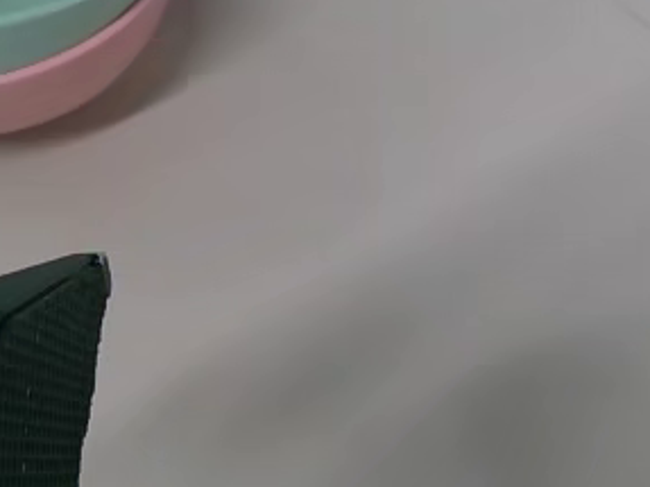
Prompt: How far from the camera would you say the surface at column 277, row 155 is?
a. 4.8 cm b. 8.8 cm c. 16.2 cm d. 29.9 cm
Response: d. 29.9 cm

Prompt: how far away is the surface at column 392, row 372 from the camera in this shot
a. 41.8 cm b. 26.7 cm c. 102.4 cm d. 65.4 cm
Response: b. 26.7 cm

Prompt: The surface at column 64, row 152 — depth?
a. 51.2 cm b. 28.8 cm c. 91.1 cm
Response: b. 28.8 cm

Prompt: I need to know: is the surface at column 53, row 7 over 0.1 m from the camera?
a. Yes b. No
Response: a. Yes

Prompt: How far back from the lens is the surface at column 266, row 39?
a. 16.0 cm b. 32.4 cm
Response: b. 32.4 cm

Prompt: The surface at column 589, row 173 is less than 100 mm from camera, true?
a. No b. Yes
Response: a. No

